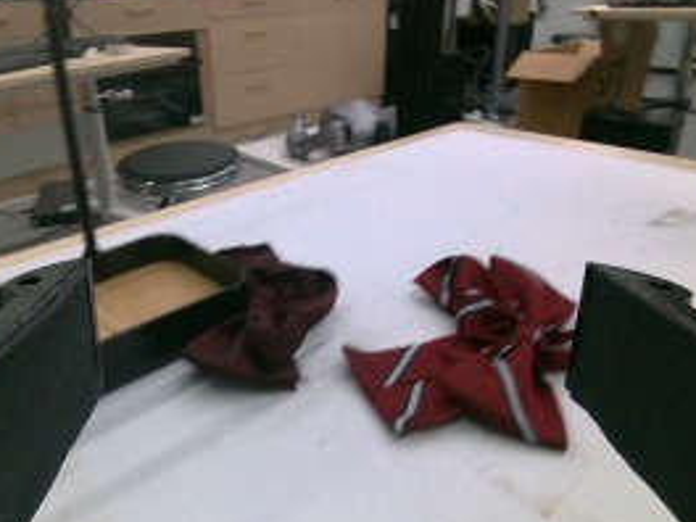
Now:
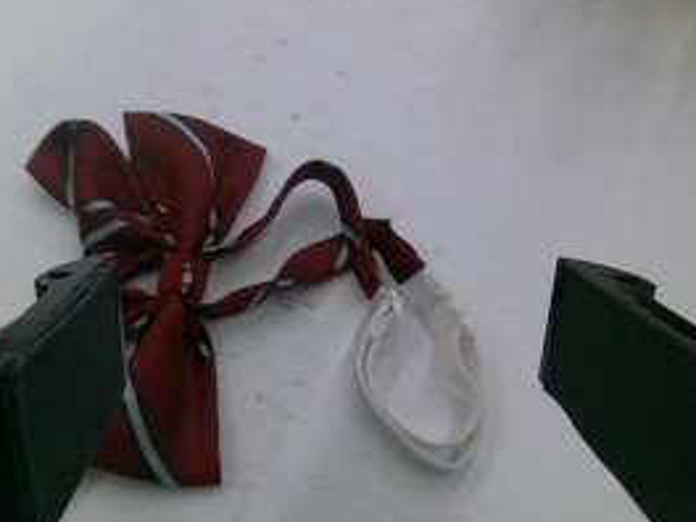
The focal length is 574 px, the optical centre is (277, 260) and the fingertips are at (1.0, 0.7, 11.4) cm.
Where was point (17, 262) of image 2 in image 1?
[401, 324]
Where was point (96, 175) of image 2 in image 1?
[471, 279]
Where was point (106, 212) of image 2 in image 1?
[477, 296]
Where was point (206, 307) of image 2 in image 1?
[546, 353]
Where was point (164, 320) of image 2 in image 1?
[522, 351]
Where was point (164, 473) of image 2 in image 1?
[529, 434]
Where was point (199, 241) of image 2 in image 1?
[541, 322]
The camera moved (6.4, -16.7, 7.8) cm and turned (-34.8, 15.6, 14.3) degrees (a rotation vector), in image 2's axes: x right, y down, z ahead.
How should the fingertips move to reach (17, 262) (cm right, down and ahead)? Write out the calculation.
Same point in image 1: (401, 324)
Lens distortion: small
Without the rotation = (401, 324) rotated by (34.8, -15.6, -14.3) degrees = (210, -64)
Shift in y = -64 - 262 = -326 px
Pixels from centre = -64 - 260 = -324 px
Depth = (focal length × move down - pixels from centre × move ahead) / shift = (574 × (-16.7) - (-324) × 7.8) / (-326) = (-9585.8 - (-2527.2)) / (-326) = -7058.6 / (-326) = 21.7 cm
Right of the camera = (x - centre x) × depth / focal length = (17 - 277) × 21.7 / 574 = -9.8 cm
Down from the camera = (y - centre y) × depth / focal length = (262 - 260) × 21.7 / 574 = 0.1 cm
Offset = (right, down, depth) - fingertips = (-9.8, 0.1, 21.7) - (1.0, 0.7, 11.4) = (-10.8, -0.6, 10.3) cm
Is that point where the fingertips would close? no
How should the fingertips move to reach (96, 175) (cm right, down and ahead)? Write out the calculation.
Same point in image 1: (471, 279)
Lens distortion: small
Without the rotation = (471, 279) rotated by (34.8, -15.6, -14.3) degrees = (276, -139)
Shift in y = -139 - 175 = -314 px
Pixels from centre = -139 - 260 = -399 px
Depth = (focal length × move down - pixels from centre × move ahead) / shift = (574 × (-16.7) - (-399) × 7.8) / (-314) = (-9585.8 - (-3112.2)) / (-314) = -6473.6 / (-314) = 20.6 cm
Right of the camera = (x - centre x) × depth / focal length = (96 - 277) × 20.6 / 574 = -6.5 cm
Down from the camera = (y - centre y) × depth / focal length = (175 - 260) × 20.6 / 574 = -3.1 cm
Offset = (right, down, depth) - fingertips = (-6.5, -3.1, 20.6) - (1.0, 0.7, 11.4) = (-7.5, -3.8, 9.2) cm
Is that point where the fingertips would close? no
